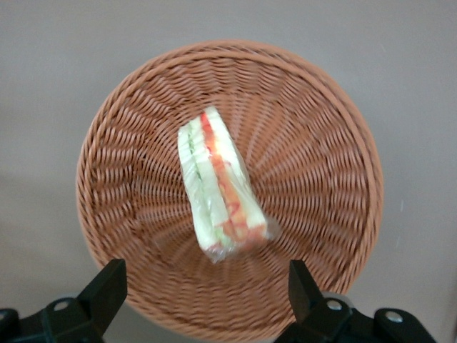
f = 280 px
What's the left-right and up-down distance between where the gripper is pointing and the basket located at (300, 133)? Right: 88 millimeters, up: 73 millimeters
how far in front of the tool tip is the basket located at (300, 133), along the approach 145 millimeters
